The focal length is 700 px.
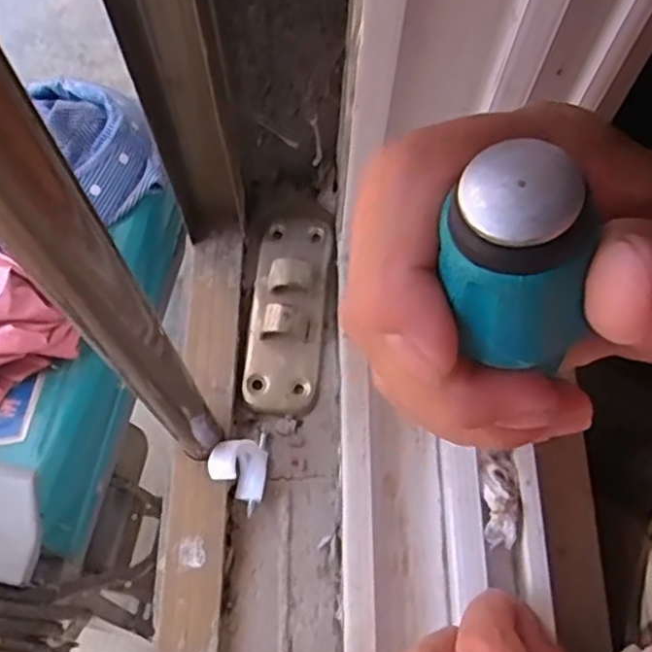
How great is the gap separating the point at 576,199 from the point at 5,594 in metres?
0.638

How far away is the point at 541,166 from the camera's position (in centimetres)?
11.4

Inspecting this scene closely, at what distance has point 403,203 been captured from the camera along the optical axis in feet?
0.426

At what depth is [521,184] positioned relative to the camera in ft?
0.369

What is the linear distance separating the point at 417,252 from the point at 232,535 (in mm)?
221

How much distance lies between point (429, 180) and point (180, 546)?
0.739 feet

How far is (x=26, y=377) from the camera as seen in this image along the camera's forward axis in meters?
0.715

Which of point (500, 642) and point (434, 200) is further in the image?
point (500, 642)

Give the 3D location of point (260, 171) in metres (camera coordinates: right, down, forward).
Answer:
(-0.035, -0.082, 0.368)

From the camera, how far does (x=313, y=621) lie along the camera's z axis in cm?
29.6

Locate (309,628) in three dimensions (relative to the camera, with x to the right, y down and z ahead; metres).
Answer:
(-0.007, 0.127, 0.294)

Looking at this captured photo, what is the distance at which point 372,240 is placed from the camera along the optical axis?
0.435 feet

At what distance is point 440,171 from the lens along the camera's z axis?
13.0 cm

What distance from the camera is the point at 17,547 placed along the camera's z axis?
24.70 inches

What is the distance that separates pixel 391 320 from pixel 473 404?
0.101ft

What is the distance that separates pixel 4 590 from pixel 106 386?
0.238 m

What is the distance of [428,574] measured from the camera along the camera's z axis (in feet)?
0.984

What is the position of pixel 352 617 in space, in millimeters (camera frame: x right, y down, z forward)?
(10, 112, 272)

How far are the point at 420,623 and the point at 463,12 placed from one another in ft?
0.765
